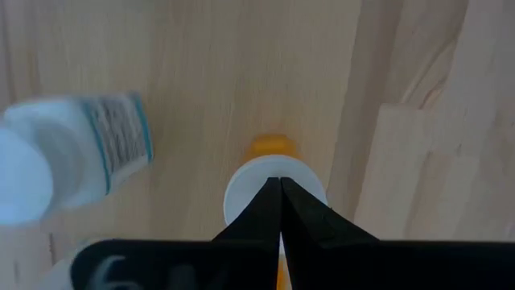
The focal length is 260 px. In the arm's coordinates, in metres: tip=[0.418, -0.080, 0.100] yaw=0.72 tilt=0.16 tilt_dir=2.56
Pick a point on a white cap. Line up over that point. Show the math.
White cap: pixel (26, 172)
Going straight down, the gripper lands at: (279, 155)
Gap right in the picture: about -0.093 m
Gap up in the picture: about 0.014 m, ignoring height (the point only appears below the landing spot because of the viewpoint)
Picture right, in the arm's axes = (cos(yaw), sin(yaw)) = (cos(0.72), sin(0.72)) = (0.752, 0.659)
Picture up, in the arm's axes = (-sin(yaw), cos(yaw)) = (-0.659, 0.752)
Move = gap right * picture right + gap up * picture up = -0.093 * (0.752, 0.659) + 0.014 * (-0.659, 0.752) = (-0.079, -0.051) m
Target = tip + move = (0.418, -0.080) + (-0.079, -0.051) = (0.339, -0.131) m
Length of the move = sqrt((-0.079)^2 + (-0.051)^2) = 0.094 m
Lined up before the move (within 0.02 m)? 0.094 >= 0.02, so no
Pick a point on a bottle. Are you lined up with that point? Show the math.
Bottle: pixel (76, 143)
Going straight down, the gripper lands at: (279, 155)
Gap right in the picture: about -0.087 m
Gap up in the picture: about 0.021 m
Picture right, in the arm's axes = (cos(yaw), sin(yaw)) = (cos(0.72), sin(0.72)) = (0.752, 0.659)
Picture up, in the arm's axes = (-sin(yaw), cos(yaw)) = (-0.659, 0.752)
Move = gap right * picture right + gap up * picture up = -0.087 * (0.752, 0.659) + 0.021 * (-0.659, 0.752) = (-0.079, -0.042) m
Target = tip + move = (0.418, -0.080) + (-0.079, -0.042) = (0.339, -0.122) m
Length of the move = sqrt((-0.079)^2 + (-0.042)^2) = 0.089 m
Lined up (within 0.02 m)? 0.089 >= 0.02, so no
